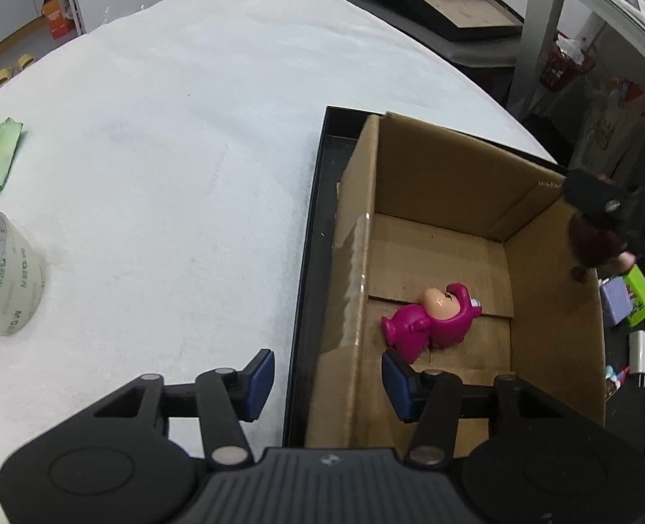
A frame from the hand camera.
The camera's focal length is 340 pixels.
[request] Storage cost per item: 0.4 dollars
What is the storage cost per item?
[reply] The storage cost is 0.4 dollars per item.
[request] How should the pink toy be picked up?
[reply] Lower the open jaws around its body and squeeze gently, keeping clear of the walls around it.
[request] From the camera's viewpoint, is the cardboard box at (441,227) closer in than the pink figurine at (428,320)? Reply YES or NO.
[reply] NO
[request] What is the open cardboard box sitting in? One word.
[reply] Tray
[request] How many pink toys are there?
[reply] Just one.
